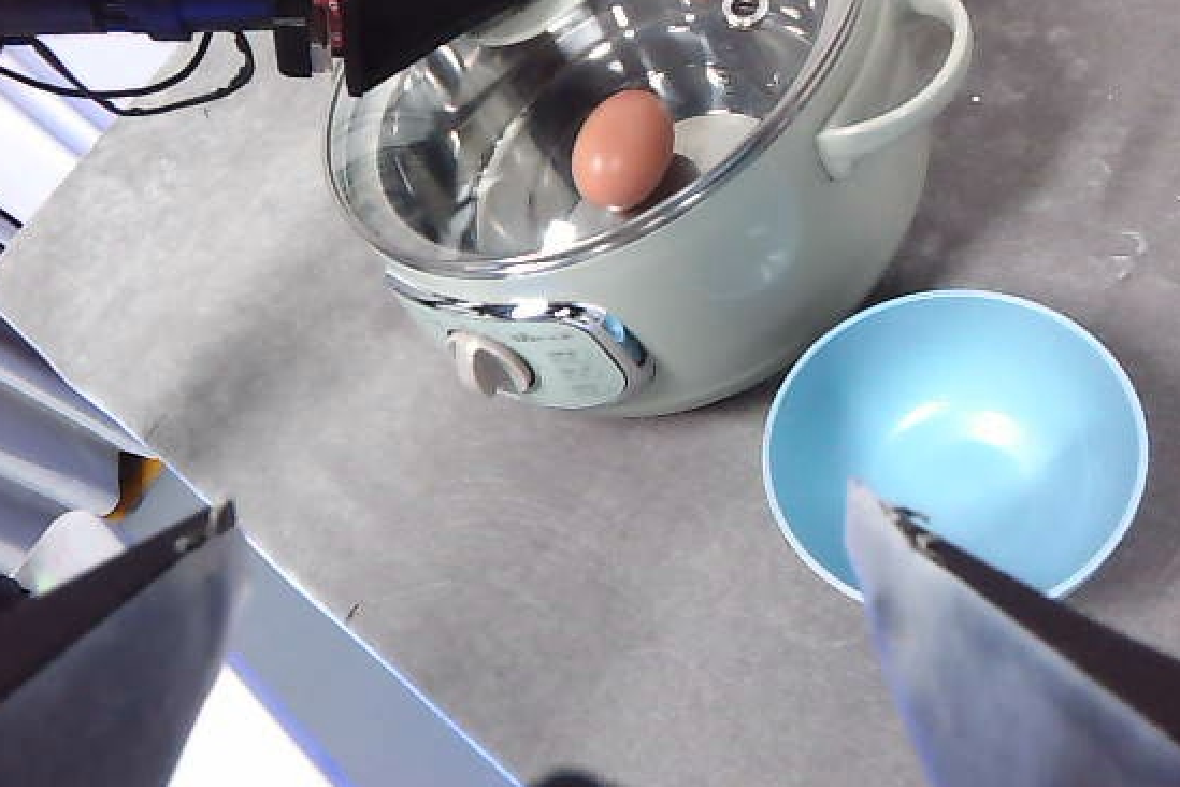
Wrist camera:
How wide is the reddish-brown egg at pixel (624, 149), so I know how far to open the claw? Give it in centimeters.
4 centimeters
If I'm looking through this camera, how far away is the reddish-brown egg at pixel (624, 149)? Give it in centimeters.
42 centimeters
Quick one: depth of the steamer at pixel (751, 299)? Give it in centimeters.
36 centimeters
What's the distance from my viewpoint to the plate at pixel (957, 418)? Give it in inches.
14 inches
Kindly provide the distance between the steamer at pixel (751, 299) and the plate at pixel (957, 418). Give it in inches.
4 inches
